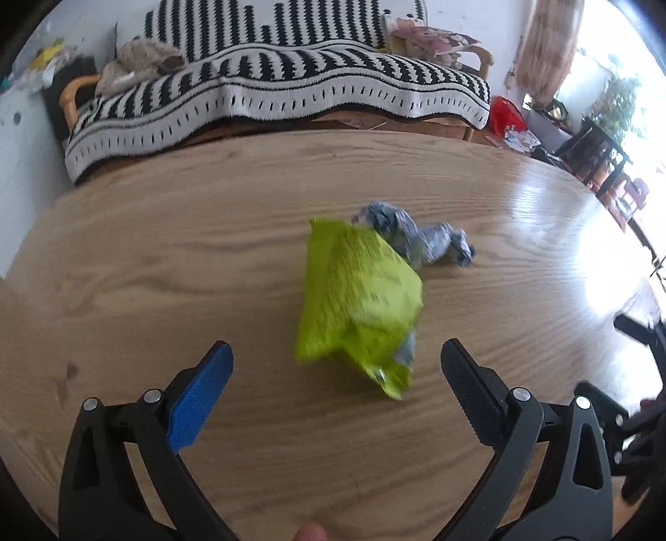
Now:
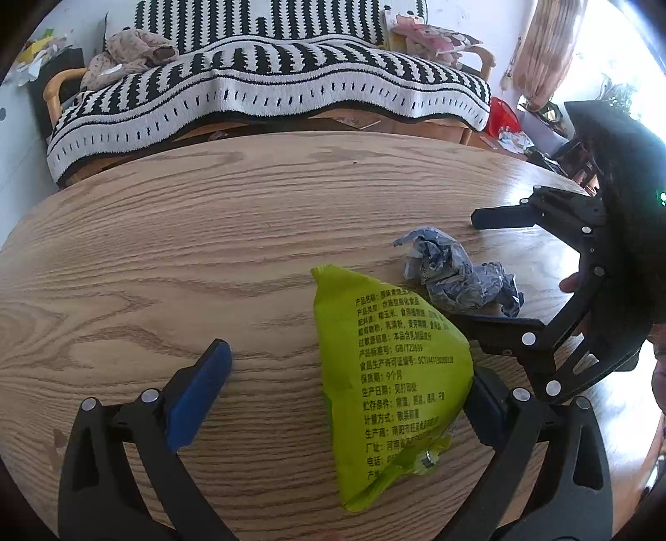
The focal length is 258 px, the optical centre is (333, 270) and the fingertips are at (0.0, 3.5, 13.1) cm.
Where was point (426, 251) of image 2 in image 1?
[376, 221]
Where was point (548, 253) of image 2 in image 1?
[519, 229]
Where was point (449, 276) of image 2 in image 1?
[398, 238]
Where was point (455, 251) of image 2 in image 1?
[400, 217]
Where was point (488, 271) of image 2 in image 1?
[435, 230]
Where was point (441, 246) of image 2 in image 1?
[386, 215]
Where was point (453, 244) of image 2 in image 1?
[397, 212]
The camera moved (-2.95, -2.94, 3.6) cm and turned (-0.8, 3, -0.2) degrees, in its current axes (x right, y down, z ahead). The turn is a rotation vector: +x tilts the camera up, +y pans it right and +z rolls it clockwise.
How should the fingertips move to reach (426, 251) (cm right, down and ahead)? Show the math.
Same point in image 1: (376, 221)
Lens distortion: small
With the camera's turn undone = (376, 221) rotated by (0.8, -3, 0.2) degrees = (362, 218)
Parallax in x = 362 − 426 = -64 px
Pixels from centre = 362 − 333 = 29 px
Depth = (focal length × move right − pixels from centre × move ahead) / parallax = (258 × (-2.95) − 29 × 3.6) / (-64) = (-761.1 − 104.4) / (-64) = -865.5 / (-64) = 13.5 cm
Right of the camera ≈ 5.1 cm
Down from the camera ≈ -1.1 cm
From the fingertips = (right, down, depth) − fingertips = (5.1, -1.1, 13.5) − (0.0, 3.5, 13.1) = (5.1, -4.6, 0.4) cm
Would the fingertips close on that exact spot? no
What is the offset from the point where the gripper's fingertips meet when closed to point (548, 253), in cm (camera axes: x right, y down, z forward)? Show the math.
Same point in image 1: (519, 229)
Lens distortion: too large to triangulate
Depth ≈ 19.3 cm
Right of the camera ≈ 21.8 cm
Down from the camera ≈ -1.7 cm
From the fingertips = (right, down, depth) − fingertips = (21.8, -1.7, 19.3) − (0.0, 3.5, 13.1) = (21.8, -5.2, 6.2) cm
Would the fingertips close on that exact spot? no
